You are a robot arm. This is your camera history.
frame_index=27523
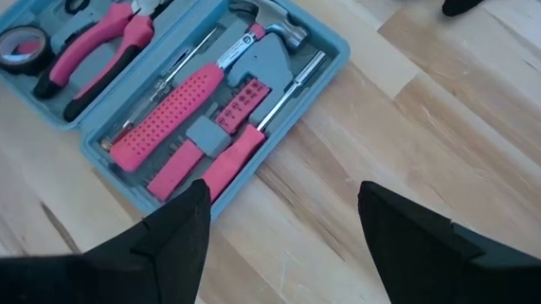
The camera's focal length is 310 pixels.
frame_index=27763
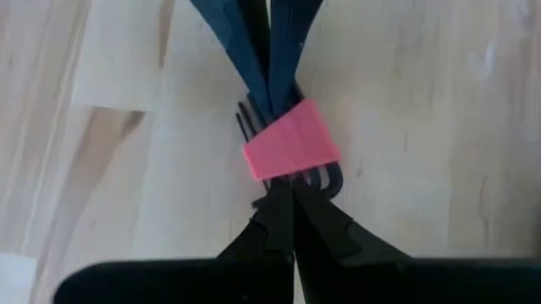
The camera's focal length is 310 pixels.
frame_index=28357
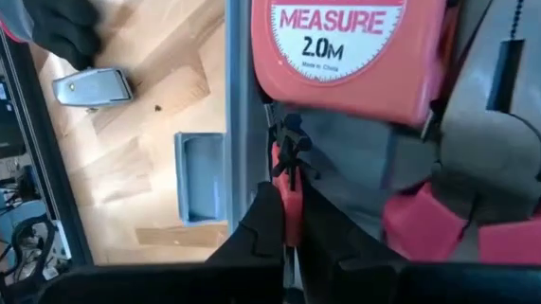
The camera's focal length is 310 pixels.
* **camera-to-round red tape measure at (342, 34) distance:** 3.4 in.
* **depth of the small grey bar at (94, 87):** 9.2 in.
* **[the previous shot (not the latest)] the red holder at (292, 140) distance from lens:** 4.9 in.
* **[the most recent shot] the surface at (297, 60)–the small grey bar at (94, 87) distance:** 7.9 in.
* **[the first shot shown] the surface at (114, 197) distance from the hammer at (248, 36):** 6.8 in.
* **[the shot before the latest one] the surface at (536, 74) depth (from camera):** 5.1 in.
